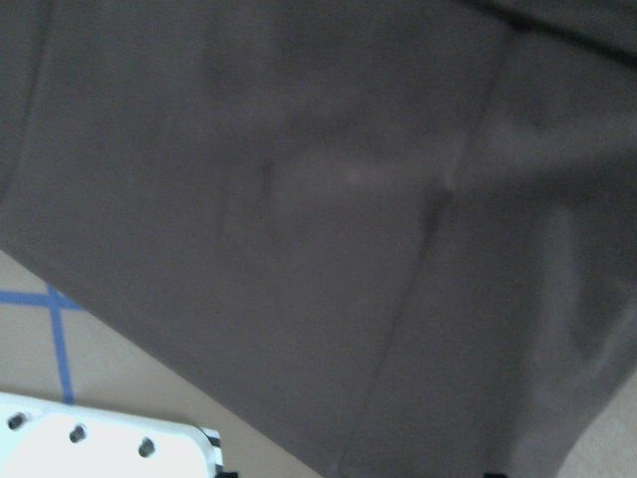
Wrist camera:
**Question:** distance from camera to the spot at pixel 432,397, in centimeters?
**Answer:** approx. 25 cm

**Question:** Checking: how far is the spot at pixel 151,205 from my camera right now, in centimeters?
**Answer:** approx. 29 cm

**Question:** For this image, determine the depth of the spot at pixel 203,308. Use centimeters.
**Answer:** approx. 29 cm

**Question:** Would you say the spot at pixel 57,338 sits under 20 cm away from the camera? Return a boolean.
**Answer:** false

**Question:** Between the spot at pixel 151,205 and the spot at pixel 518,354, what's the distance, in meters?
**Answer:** approx. 0.23 m

